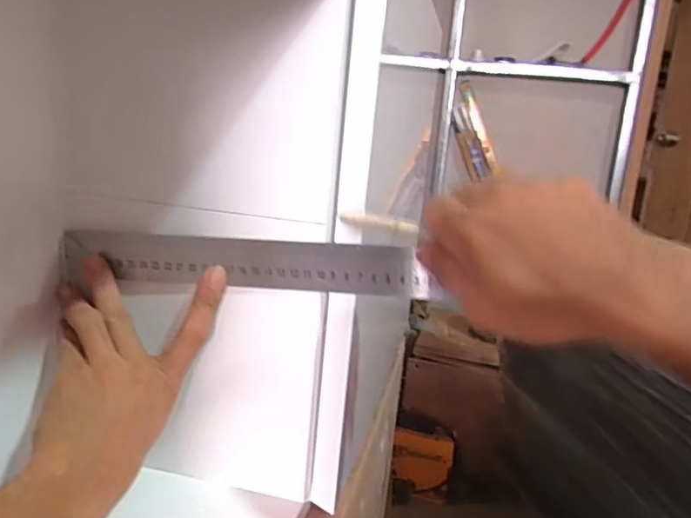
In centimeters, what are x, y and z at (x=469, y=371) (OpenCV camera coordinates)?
(34.4, 31.3, 161.5)

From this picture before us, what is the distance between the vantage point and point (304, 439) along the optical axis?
459mm

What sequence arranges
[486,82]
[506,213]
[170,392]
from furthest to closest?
1. [486,82]
2. [170,392]
3. [506,213]

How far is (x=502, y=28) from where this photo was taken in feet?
6.505

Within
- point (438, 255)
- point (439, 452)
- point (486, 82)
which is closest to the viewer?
point (438, 255)

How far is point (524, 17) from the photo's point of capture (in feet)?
6.394

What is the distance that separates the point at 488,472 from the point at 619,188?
1053 millimetres

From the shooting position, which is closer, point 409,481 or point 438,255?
point 438,255

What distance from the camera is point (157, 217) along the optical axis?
0.442 m

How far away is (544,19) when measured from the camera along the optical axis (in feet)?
6.325

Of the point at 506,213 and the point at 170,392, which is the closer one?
the point at 506,213

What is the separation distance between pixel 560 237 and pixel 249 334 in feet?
0.848

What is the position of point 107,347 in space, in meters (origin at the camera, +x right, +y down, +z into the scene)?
(-0.164, 0.061, 0.402)

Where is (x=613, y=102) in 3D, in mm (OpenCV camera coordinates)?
(878, -515, 1916)

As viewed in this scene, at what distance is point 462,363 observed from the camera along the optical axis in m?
1.622

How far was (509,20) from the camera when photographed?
1967mm

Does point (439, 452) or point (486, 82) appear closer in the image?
point (439, 452)

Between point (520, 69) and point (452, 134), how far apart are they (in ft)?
1.020

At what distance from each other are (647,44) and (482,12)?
0.532 meters

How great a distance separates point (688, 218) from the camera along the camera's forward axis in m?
2.233

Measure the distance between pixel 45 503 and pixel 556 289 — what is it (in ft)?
0.981

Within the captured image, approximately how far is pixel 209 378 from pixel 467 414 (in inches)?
50.13

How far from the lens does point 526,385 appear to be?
3.629 ft
